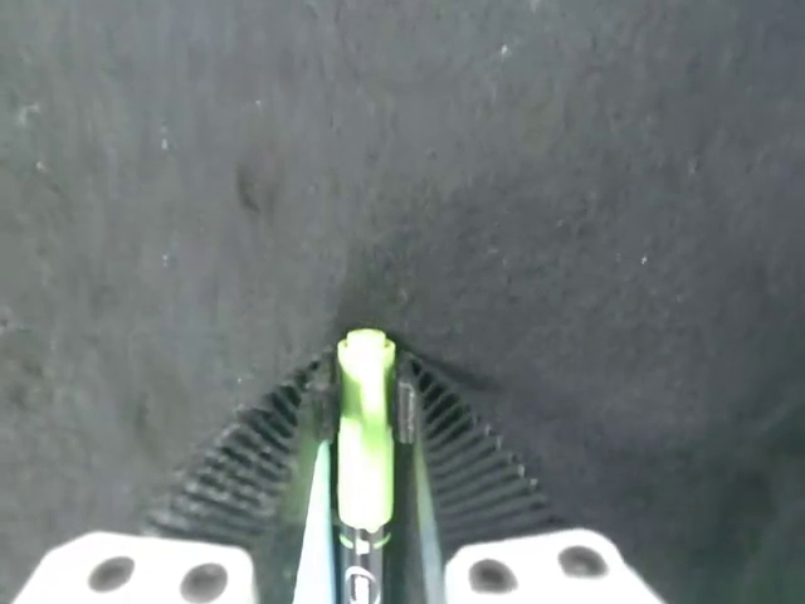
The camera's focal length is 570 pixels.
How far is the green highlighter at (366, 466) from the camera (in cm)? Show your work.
True size ≈ 1.2 cm
Edges: (337, 466), (393, 466)
Apparent size = 393 - 337 = 56 px
Distance from the camera = focal length · true size / apparent size = 570 · 1.2 / 56 = 12.2 cm
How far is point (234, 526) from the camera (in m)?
0.081
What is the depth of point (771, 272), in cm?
11.1
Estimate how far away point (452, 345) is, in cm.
11.8
